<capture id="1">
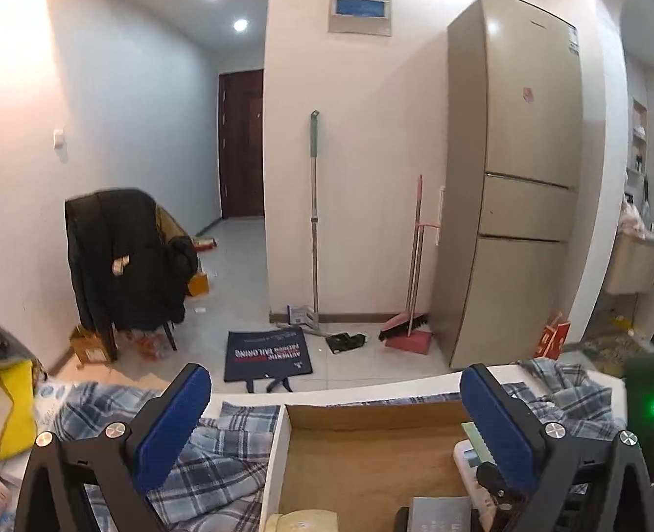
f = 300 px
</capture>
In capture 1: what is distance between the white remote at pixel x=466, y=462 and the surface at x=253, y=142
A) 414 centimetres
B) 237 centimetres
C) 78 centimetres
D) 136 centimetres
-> A
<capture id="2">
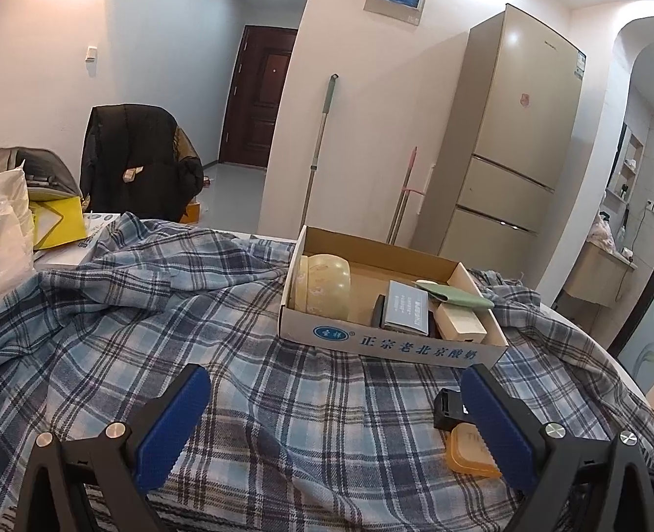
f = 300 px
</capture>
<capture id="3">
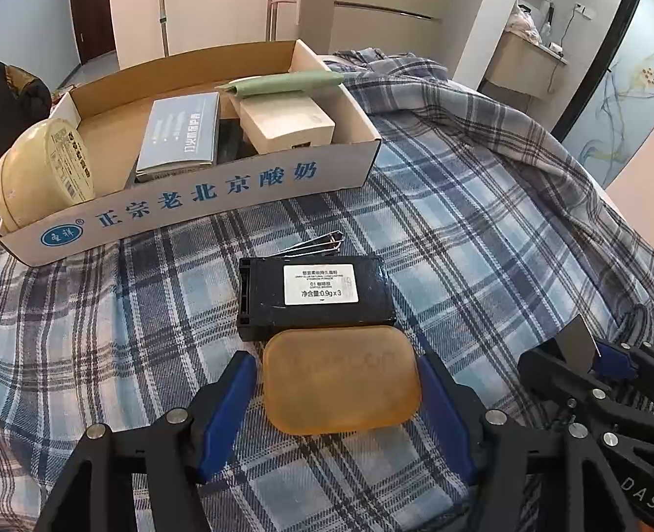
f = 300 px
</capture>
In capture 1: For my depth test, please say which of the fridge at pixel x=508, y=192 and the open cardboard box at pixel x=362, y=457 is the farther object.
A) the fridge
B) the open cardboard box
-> A
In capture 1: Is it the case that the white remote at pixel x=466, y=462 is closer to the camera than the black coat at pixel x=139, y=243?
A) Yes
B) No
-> A
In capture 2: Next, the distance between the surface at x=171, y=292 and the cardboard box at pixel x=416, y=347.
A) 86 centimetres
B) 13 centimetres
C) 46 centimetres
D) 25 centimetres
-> D
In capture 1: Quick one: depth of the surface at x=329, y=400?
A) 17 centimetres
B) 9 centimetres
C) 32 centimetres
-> C
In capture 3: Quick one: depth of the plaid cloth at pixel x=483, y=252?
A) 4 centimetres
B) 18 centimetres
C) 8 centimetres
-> B
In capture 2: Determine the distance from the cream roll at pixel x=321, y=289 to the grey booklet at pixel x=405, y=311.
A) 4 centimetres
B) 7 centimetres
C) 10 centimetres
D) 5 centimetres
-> C
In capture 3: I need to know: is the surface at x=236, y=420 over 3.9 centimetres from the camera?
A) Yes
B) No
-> A
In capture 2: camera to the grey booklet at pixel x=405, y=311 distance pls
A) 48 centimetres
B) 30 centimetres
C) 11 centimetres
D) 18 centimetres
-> B
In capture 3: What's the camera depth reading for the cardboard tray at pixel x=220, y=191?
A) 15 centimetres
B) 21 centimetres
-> A
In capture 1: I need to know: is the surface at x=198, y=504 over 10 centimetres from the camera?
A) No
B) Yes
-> B
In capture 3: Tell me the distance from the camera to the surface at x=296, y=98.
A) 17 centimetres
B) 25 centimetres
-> A
